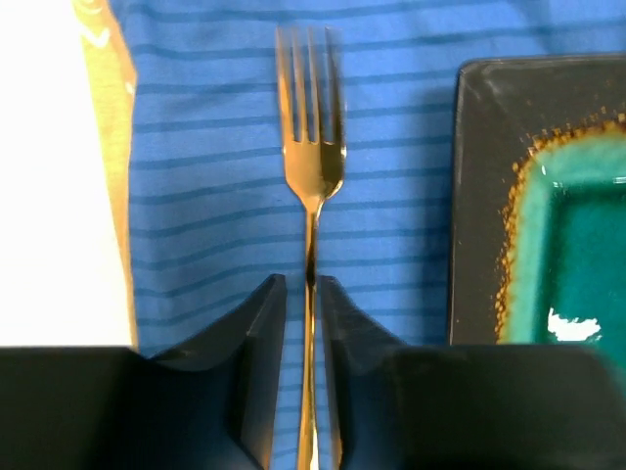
How far from the tips of my gripper is the gold fork? Reply in plain English. About 48 mm straight-line.
